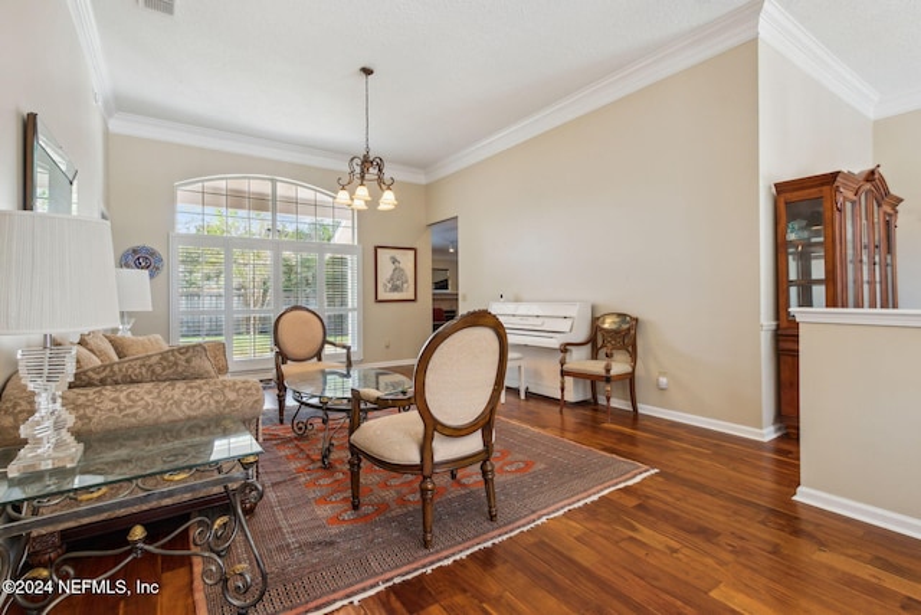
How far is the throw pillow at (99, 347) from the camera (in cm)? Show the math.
Opposite edges: (84, 333), (117, 360)
Actual size ≈ 24.4 cm
Apparent size = √((117 - 84)² + (360 - 333)²) = 43 px
Focal length ≈ 440 px
Depth = focal length × actual size / apparent size = 440 × 24.4 / 43 = 249.7 cm
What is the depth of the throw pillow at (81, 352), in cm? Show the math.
Opposite edges: (58, 335), (90, 367)
Actual size ≈ 21.7 cm
Apparent size = √((90 - 58)² + (367 - 335)²) = 45 px
Depth = focal length × actual size / apparent size = 440 × 21.7 / 45 = 212.2 cm
